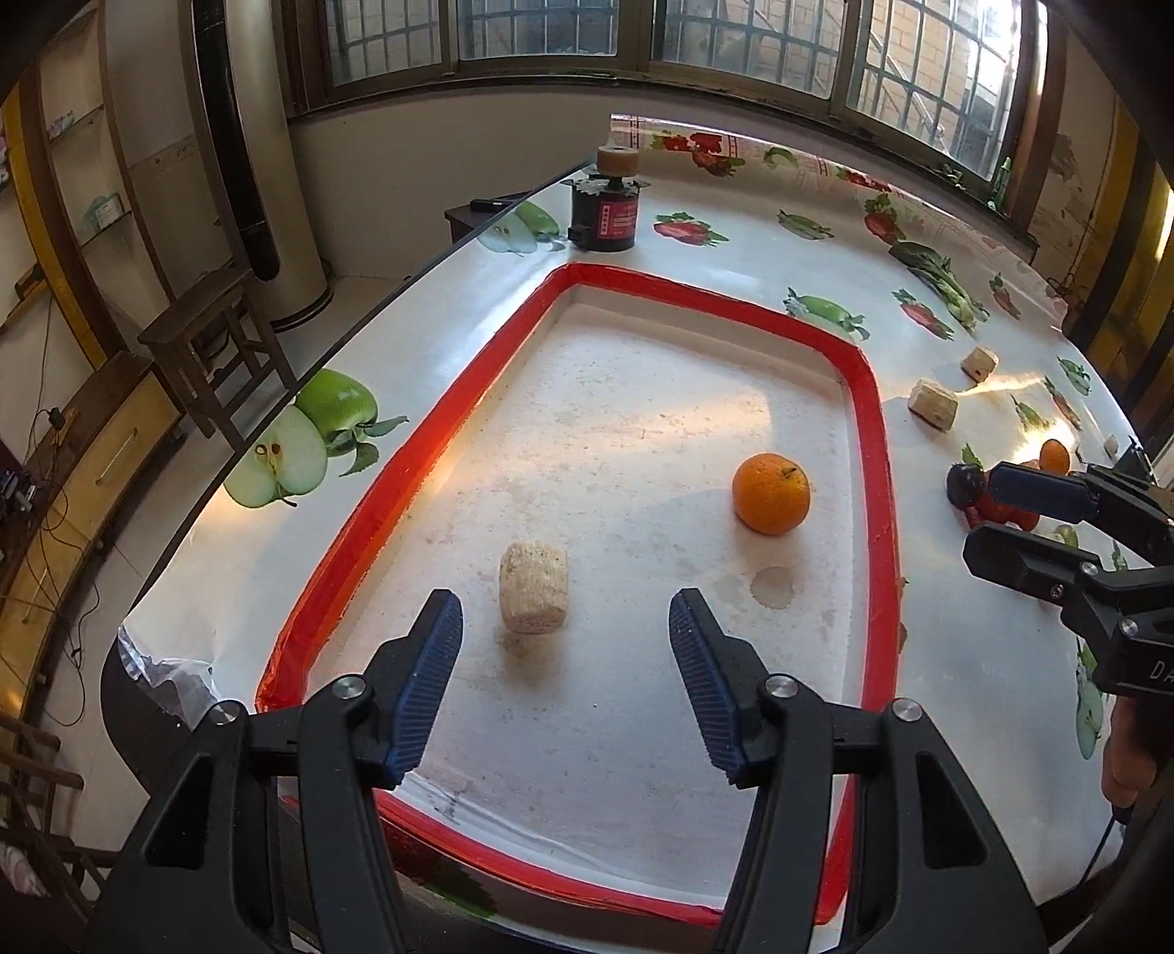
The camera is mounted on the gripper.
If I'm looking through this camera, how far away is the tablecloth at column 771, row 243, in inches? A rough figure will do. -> about 15 inches
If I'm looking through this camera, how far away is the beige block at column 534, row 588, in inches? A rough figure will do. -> about 6 inches
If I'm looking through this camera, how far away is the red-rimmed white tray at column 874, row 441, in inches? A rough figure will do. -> about 8 inches
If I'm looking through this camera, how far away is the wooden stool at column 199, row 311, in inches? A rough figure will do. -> about 36 inches
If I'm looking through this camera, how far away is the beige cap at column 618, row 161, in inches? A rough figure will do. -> about 12 inches
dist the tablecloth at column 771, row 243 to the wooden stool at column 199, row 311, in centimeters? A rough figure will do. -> about 140 centimeters
